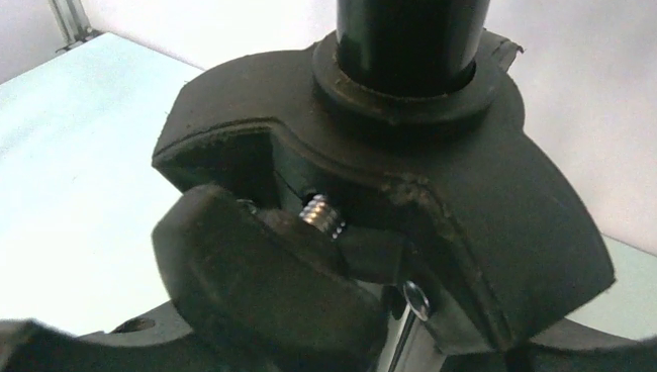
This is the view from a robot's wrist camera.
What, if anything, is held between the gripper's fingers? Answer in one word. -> Nothing
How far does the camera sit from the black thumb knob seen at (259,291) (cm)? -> 5.4 cm
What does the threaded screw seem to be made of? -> It seems to be made of shiny metal.
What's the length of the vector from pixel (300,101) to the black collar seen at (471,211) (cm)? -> 2.9 cm
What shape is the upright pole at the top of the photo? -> It is a straight, round cylinder.
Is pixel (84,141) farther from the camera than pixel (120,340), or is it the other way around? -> pixel (84,141)
